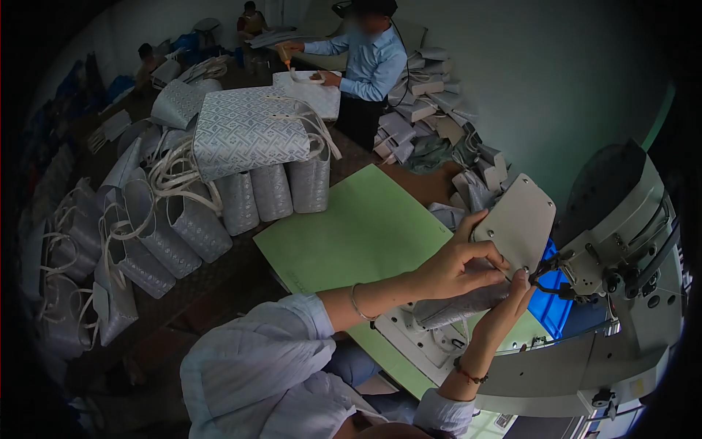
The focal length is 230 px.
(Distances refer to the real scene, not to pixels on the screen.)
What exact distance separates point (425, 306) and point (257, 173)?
511 mm

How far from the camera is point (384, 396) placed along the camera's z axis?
0.57 metres

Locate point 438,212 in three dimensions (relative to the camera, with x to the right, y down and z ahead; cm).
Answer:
(65.2, -4.6, 171.4)

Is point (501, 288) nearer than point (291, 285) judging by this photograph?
Yes

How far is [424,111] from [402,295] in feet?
6.48

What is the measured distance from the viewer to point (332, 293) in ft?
1.13

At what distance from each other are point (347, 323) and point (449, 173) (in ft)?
6.42

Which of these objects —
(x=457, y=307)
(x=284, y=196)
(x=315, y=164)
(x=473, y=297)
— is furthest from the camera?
(x=284, y=196)

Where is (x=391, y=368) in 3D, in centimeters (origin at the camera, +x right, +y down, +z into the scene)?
(10.1, 43.4, 54.4)

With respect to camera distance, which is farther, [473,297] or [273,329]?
[473,297]

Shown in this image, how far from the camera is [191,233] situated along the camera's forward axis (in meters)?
0.46

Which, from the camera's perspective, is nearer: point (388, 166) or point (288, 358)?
point (288, 358)

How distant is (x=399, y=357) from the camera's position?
0.56 meters

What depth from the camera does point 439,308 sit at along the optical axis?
370mm

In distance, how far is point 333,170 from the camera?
0.91 metres

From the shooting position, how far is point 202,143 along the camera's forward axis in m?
0.37

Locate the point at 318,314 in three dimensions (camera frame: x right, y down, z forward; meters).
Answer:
(-0.060, 0.149, 0.325)

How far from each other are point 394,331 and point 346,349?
0.500 feet

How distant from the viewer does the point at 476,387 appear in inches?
9.04

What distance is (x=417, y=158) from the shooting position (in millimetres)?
2093

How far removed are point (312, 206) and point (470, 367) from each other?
2.124 feet

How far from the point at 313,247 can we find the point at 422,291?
0.53 meters

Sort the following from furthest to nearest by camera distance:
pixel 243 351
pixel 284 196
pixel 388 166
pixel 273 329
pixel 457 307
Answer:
pixel 388 166, pixel 284 196, pixel 457 307, pixel 273 329, pixel 243 351
